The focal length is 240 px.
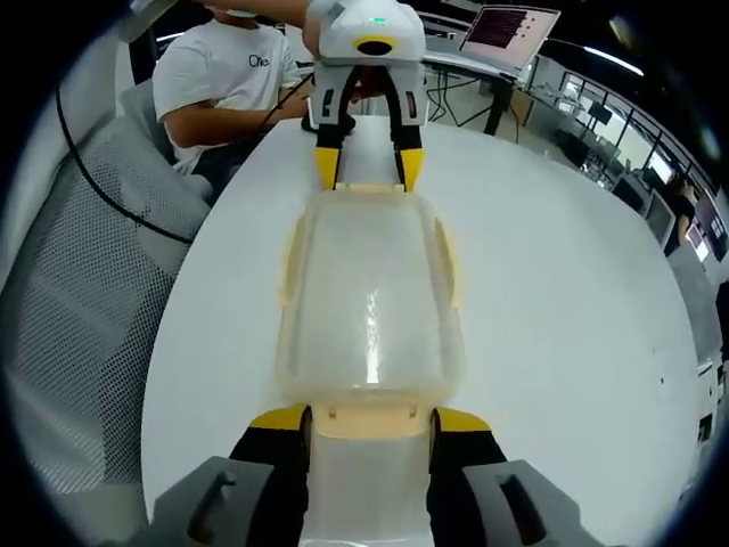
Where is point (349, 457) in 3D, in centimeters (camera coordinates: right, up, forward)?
(-0.9, -9.1, 10.9)

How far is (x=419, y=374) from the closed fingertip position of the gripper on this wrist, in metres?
0.023

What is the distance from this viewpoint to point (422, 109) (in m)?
0.158

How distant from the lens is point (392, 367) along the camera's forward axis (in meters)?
0.137

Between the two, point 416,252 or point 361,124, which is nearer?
point 416,252

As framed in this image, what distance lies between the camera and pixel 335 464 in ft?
0.349

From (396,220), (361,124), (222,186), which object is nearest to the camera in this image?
(396,220)

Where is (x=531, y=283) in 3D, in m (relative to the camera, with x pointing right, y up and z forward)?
(0.144, 0.007, 0.174)

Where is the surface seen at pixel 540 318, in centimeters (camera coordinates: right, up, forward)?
(14.1, -2.2, 15.7)

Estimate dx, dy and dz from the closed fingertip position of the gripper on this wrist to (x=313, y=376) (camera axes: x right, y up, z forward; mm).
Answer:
(-42, 6, 4)

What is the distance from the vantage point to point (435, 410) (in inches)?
4.06

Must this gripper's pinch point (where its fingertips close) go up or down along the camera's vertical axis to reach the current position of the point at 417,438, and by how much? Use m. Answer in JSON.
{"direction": "down", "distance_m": 0.025}

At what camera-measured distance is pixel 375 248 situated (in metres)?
0.183

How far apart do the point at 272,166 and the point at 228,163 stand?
1.014ft

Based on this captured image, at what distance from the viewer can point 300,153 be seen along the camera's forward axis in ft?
0.868

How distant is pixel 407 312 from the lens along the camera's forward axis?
0.511ft

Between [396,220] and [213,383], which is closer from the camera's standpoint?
[213,383]

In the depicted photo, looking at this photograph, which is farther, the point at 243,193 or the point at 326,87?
the point at 243,193

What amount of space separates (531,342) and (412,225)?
13.7 centimetres

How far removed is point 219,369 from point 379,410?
10.4 centimetres

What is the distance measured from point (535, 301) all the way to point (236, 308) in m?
0.234

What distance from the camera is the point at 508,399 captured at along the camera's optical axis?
0.126 m

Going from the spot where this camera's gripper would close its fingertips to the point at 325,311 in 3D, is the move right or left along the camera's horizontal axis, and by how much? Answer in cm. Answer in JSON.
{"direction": "left", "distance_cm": 3.8}

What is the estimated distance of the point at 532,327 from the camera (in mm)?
153

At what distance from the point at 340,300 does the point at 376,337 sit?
0.115ft

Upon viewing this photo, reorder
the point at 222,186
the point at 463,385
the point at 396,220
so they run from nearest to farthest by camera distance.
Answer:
the point at 463,385
the point at 396,220
the point at 222,186

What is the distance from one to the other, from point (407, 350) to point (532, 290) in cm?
12.7
